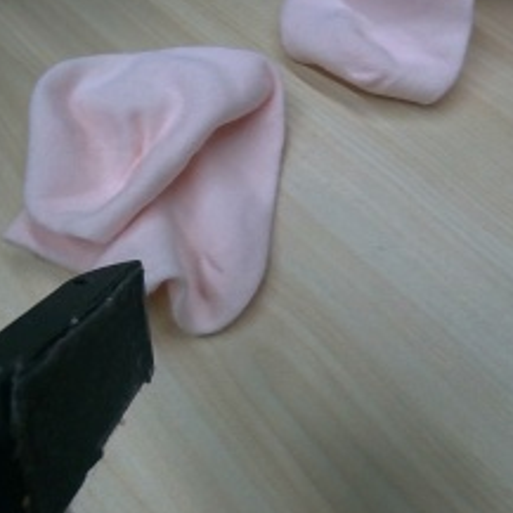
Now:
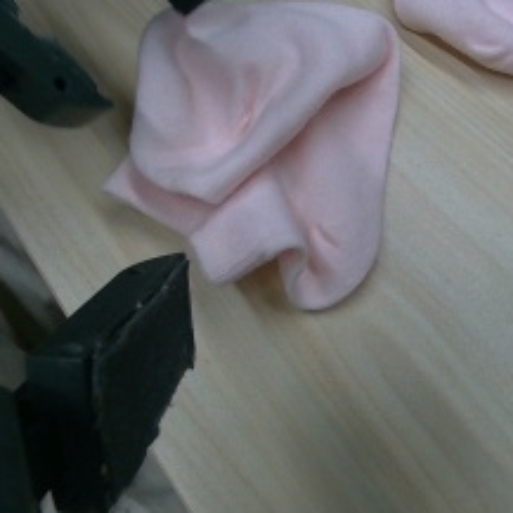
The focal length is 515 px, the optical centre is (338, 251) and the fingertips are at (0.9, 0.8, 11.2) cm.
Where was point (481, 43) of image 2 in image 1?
[358, 71]
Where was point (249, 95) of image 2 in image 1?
[138, 138]
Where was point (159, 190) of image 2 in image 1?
[53, 234]
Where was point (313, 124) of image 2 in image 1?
[199, 159]
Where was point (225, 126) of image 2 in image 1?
[116, 169]
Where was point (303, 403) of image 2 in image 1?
[197, 423]
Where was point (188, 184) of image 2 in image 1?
[76, 226]
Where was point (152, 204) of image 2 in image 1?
[49, 248]
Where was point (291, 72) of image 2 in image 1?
[176, 113]
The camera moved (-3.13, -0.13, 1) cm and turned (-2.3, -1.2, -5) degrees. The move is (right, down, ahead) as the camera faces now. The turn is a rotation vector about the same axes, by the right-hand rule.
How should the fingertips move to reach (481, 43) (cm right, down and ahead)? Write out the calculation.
Same point in image 1: (358, 71)
Lens distortion: small
Without the rotation = (358, 71) rotated by (2.3, 1.2, 5) degrees = (386, 50)
Parallax in x = 386 - 481 = -95 px
Pixels from centre = 386 - 338 = 48 px
Depth = (focal length * move right - pixels from centre * move ahead) / parallax = (515 * (-3.13) - 48 * 1) / (-95) = (-1611.95 - 48) / (-95) = -1659.95 / (-95) = 17.5 cm
Right of the camera = (x - centre x) * depth / focal length = (481 - 338) * 17.5 / 515 = 4.9 cm
Down from the camera = (y - centre y) * depth / focal length = (43 - 251) * 17.5 / 515 = -7.1 cm
From the fingertips = (right, down, depth) - fingertips = (4.9, -7.1, 17.5) - (0.9, 0.8, 11.2) = (4.0, -7.9, 6.3) cm
Between the fingers? no
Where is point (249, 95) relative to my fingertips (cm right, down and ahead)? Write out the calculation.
Same point in image 1: (138, 138)
Lens distortion: small
Without the rotation = (138, 138) rotated by (2.3, 1.2, 5) degrees = (160, 100)
Parallax in x = 160 - 249 = -89 px
Pixels from centre = 160 - 338 = -178 px
Depth = (focal length * move right - pixels from centre * move ahead) / parallax = (515 * (-3.13) - (-178) * 1) / (-89) = (-1611.95 - (-178)) / (-89) = -1433.95 / (-89) = 16.1 cm
Right of the camera = (x - centre x) * depth / focal length = (249 - 338) * 16.1 / 515 = -2.8 cm
Down from the camera = (y - centre y) * depth / focal length = (95 - 251) * 16.1 / 515 = -4.9 cm
From the fingertips = (right, down, depth) - fingertips = (-2.8, -4.9, 16.1) - (0.9, 0.8, 11.2) = (-3.7, -5.7, 4.9) cm
Between the fingers? no
